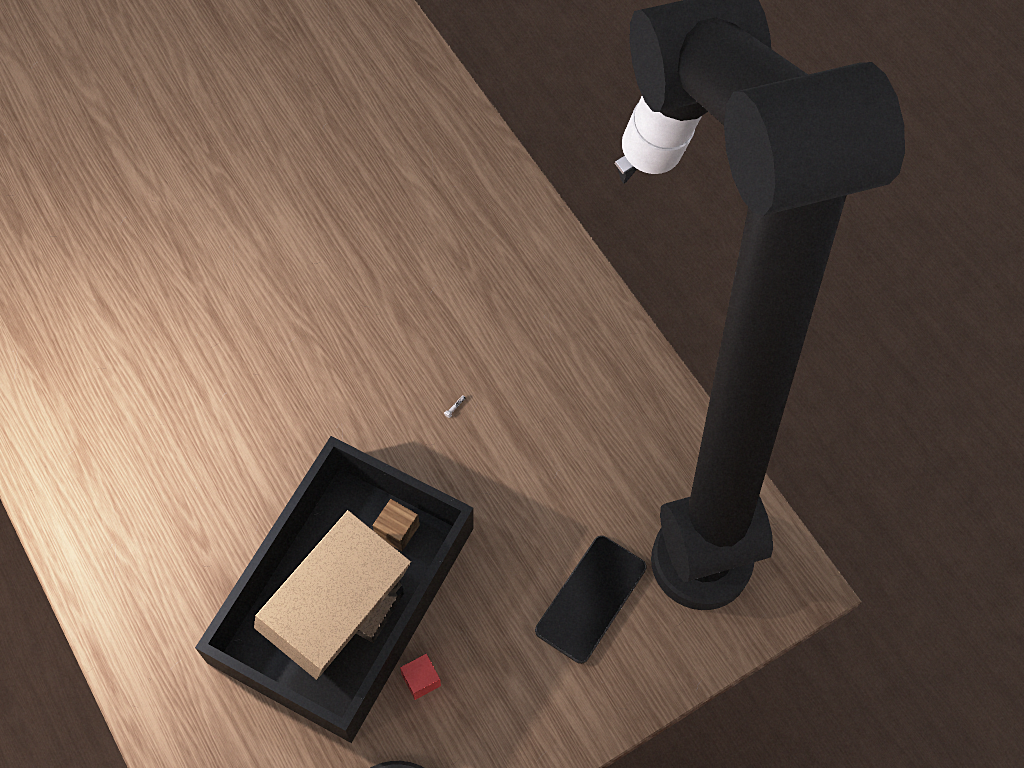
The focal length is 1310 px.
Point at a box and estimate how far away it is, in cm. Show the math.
Pixel: (331, 594)
Opposite edges: (282, 651), (378, 536)
Size in pixels = sqrt((378 - 282)^2 + (651 - 536)^2) = 150 px
Actual size ≈ 16.7 cm
Depth = focal length * actual size / size in pixels = 1310 * 16.7 / 150 = 145.8 cm
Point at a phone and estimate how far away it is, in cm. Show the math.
Pixel: (590, 599)
Opposite edges: (557, 649), (623, 548)
Size in pixels = sqrt((623 - 557)^2 + (649 - 548)^2) = 121 px
Actual size ≈ 15.1 cm
Depth = focal length * actual size / size in pixels = 1310 * 15.1 / 121 = 163.5 cm
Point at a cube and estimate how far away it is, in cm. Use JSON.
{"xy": [420, 676], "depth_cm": 152.8}
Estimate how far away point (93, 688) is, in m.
1.549
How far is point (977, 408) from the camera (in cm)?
262.9
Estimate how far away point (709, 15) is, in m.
1.166
